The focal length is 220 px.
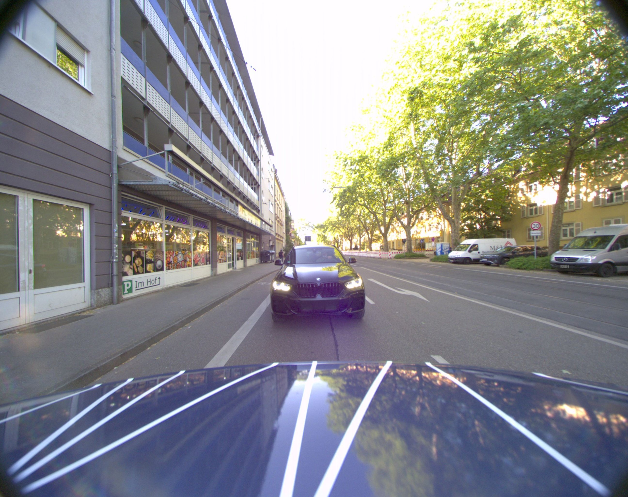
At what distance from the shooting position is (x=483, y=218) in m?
29.7

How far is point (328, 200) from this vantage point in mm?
78339

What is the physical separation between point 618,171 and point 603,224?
7.35 meters

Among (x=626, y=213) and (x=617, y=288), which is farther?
(x=626, y=213)

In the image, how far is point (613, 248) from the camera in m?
10.7

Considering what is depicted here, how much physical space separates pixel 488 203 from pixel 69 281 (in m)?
37.8

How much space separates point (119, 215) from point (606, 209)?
35640 millimetres

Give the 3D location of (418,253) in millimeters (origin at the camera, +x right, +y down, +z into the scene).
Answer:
(19104, 462, 40715)

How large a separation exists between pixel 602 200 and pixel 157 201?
115ft

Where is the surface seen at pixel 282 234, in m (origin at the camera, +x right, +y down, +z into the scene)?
(-7.25, -3.63, 49.30)

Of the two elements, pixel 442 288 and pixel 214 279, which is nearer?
pixel 442 288

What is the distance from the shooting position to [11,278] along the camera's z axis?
3828 mm

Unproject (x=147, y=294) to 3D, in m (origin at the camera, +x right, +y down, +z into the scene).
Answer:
(-5.39, 1.37, 7.07)

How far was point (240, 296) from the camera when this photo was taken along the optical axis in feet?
27.4

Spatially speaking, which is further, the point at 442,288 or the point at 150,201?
the point at 442,288

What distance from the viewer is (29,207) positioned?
4086mm

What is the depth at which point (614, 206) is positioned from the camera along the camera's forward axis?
19.9 m

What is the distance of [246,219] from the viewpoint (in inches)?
555

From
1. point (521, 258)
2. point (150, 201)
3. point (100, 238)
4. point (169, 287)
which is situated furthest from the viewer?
point (521, 258)

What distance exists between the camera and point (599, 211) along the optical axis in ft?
68.9

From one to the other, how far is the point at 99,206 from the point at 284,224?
44.5 meters

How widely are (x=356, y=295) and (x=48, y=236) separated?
6.23 m

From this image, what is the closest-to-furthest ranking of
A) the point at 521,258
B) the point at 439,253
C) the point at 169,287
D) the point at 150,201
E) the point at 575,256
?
the point at 150,201
the point at 169,287
the point at 575,256
the point at 521,258
the point at 439,253
